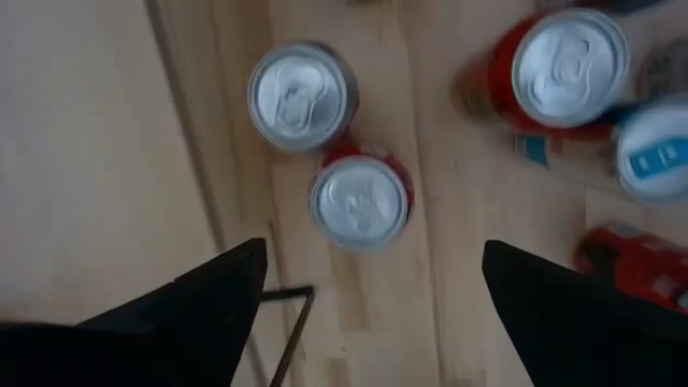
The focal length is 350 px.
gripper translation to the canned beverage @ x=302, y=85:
34 mm left; 48 mm up; 97 mm forward
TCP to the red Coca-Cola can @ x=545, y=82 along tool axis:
82 mm
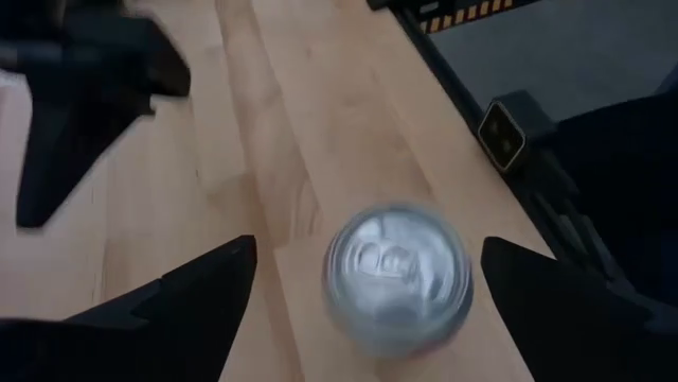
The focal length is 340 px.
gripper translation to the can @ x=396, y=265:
12 mm right; 18 mm down; 22 mm forward
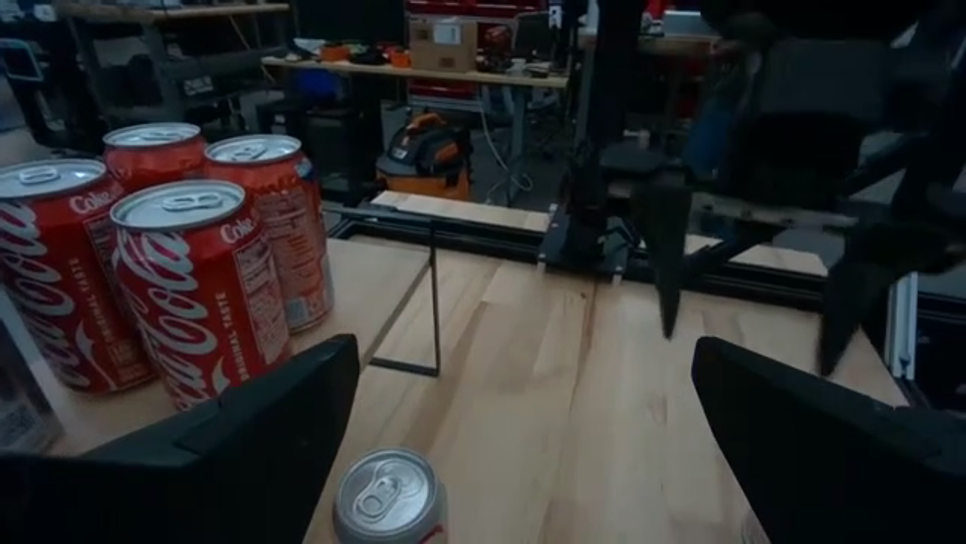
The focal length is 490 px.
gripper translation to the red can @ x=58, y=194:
213 mm left; 14 mm up; 131 mm forward
